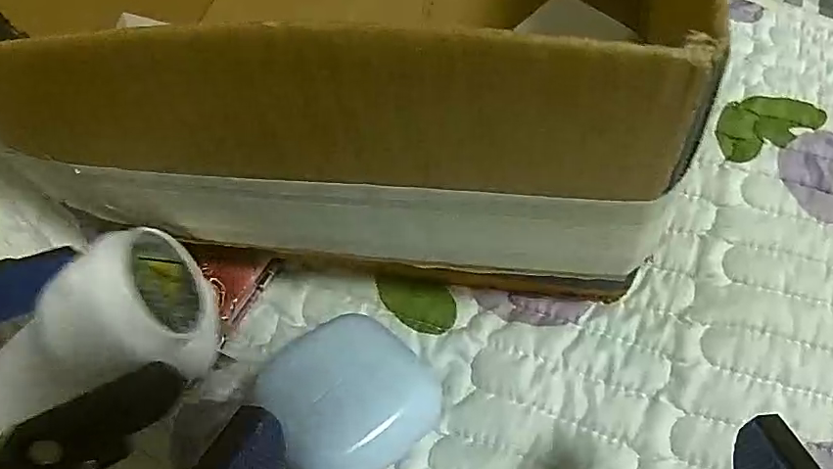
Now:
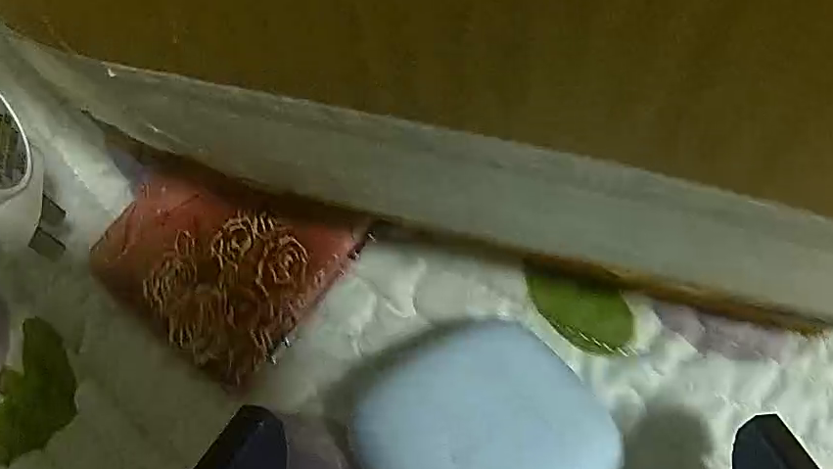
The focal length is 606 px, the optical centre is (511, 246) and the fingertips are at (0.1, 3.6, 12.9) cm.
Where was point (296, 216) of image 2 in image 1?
[215, 260]
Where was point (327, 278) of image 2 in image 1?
[240, 304]
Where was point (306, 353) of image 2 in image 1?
[232, 361]
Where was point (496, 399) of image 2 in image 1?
[349, 370]
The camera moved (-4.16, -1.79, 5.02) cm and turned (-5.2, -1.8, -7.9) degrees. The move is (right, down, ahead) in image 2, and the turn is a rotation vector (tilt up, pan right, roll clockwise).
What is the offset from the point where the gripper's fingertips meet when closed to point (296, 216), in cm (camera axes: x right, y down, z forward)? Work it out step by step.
Same point in image 1: (215, 260)
Lens distortion: too large to triangulate
Estimated depth ≈ 14.9 cm
Right of the camera ≈ -5.6 cm
Down from the camera ≈ -0.8 cm
From the fingertips = (right, down, depth) − fingertips = (-5.6, -0.8, 14.9) − (0.1, 3.6, 12.9) = (-5.7, -4.4, 2.0) cm
Is that point where the fingertips would close? no
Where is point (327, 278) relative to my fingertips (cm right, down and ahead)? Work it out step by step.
Same point in image 1: (240, 304)
Lens distortion: too large to triangulate
Estimated depth ≈ 14.6 cm
Right of the camera ≈ -4.6 cm
Down from the camera ≈ 0.8 cm
From the fingertips = (right, down, depth) − fingertips = (-4.6, 0.8, 14.6) − (0.1, 3.6, 12.9) = (-4.7, -2.8, 1.7) cm
Is that point where the fingertips would close? no
